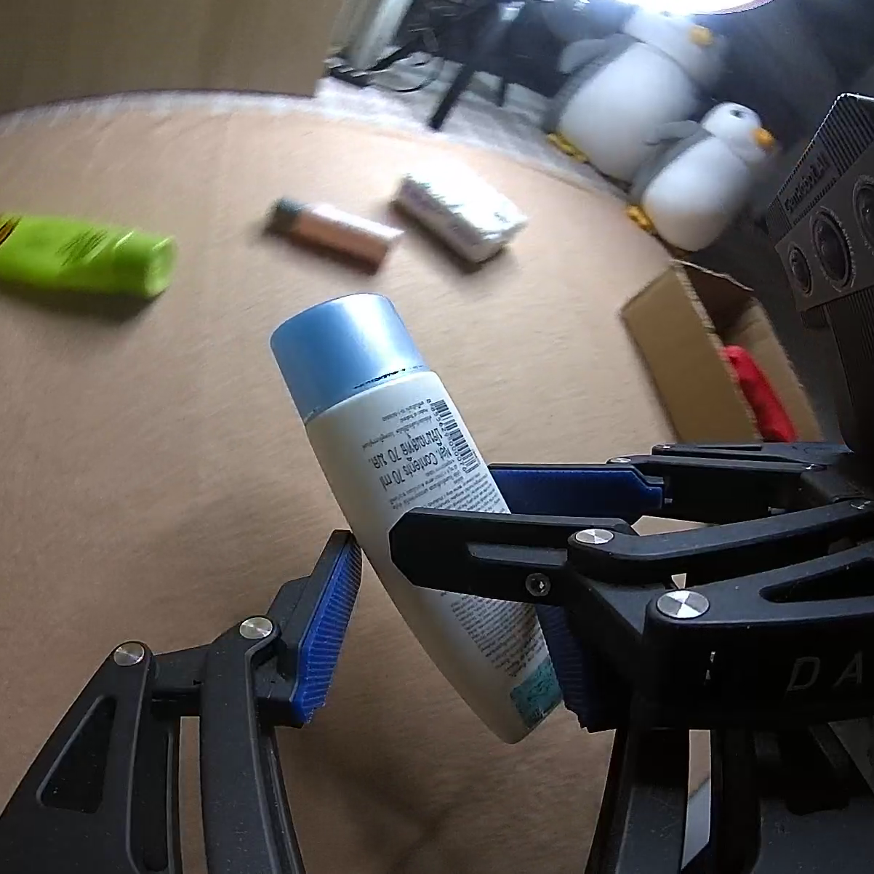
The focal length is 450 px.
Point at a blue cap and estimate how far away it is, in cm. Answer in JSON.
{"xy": [334, 350], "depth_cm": 11.0}
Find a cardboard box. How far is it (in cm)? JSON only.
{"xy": [694, 310], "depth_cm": 26.0}
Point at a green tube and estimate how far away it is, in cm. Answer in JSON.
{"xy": [84, 245], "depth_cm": 14.7}
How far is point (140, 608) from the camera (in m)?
0.12
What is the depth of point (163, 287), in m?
0.17
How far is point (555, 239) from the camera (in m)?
0.34
